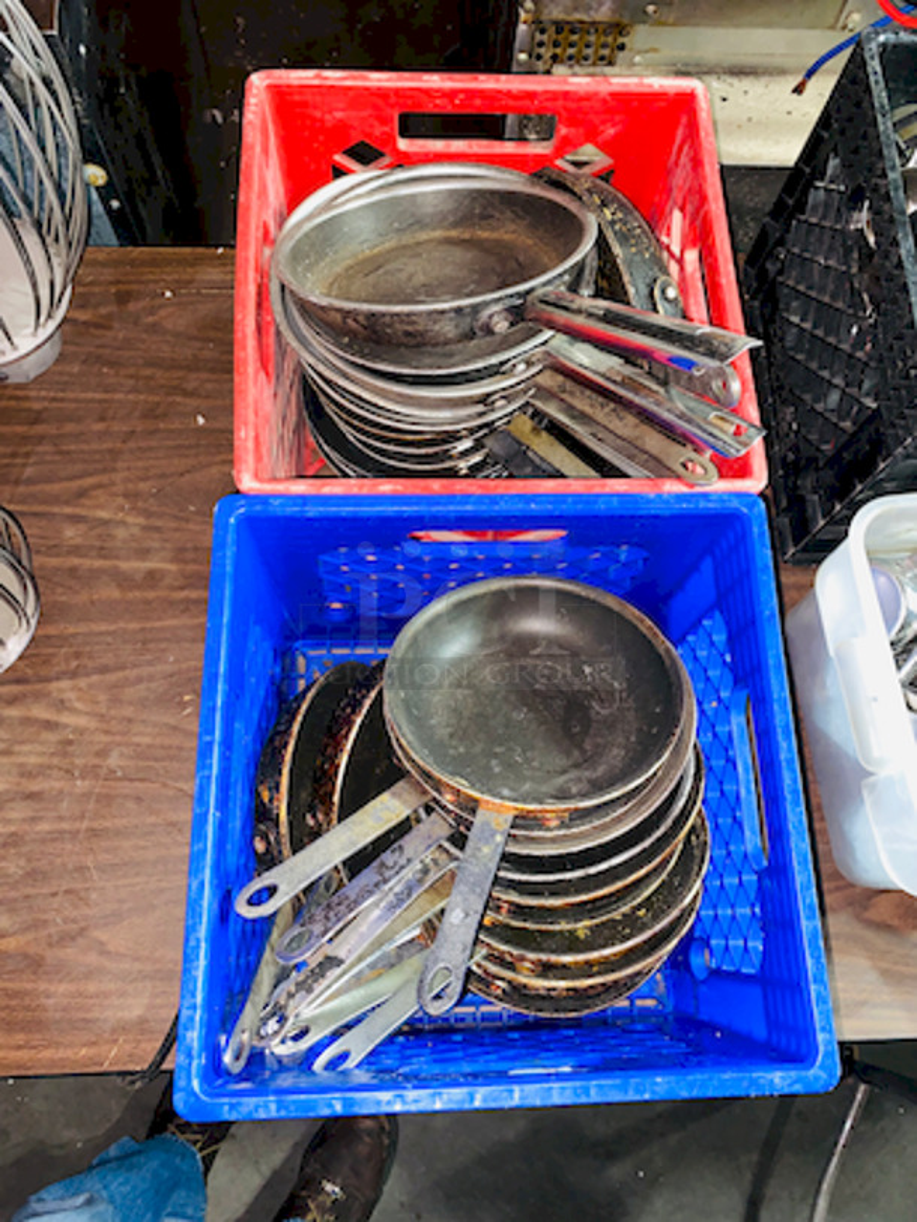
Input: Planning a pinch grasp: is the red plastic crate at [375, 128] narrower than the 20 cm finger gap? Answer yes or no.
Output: no
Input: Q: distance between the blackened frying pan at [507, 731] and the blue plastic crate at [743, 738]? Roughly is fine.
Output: about 15 cm
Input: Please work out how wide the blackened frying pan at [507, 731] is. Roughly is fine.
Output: about 16 cm
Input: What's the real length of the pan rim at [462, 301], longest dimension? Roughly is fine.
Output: about 19 cm
